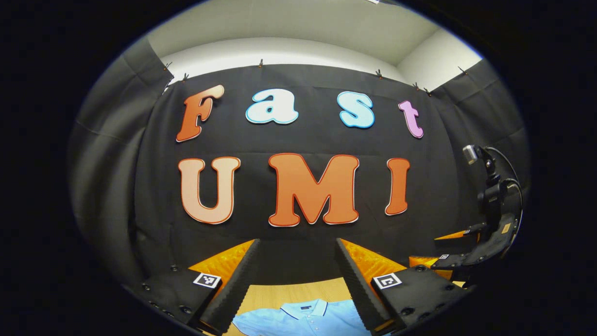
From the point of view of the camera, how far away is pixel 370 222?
0.53 m

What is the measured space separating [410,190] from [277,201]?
0.56m

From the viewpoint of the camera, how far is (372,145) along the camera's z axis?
0.57 m

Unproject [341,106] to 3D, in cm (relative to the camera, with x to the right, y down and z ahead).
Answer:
(17.9, -29.6, 59.1)

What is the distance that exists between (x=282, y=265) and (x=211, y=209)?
36.8cm

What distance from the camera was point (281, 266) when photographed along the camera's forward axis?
1.599 ft

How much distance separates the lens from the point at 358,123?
0.58 meters

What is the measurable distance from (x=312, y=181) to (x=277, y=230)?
0.23 meters

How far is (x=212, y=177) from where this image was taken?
51.5cm

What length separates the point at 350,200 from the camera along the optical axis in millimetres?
533

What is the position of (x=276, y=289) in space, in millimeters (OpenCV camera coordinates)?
(-99, 605, 481)

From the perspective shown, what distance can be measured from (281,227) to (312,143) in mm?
361

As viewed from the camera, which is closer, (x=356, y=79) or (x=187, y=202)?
(x=187, y=202)

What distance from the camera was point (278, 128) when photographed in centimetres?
55.6

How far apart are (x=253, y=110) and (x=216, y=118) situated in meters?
0.16

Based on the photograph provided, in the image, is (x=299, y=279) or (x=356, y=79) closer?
(x=299, y=279)

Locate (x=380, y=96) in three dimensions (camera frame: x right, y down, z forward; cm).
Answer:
(40.5, -40.6, 61.7)

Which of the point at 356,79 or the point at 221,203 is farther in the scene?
the point at 356,79

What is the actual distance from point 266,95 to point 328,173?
17.40 inches

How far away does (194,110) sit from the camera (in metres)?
0.54

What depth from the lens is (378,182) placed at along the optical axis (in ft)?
1.82
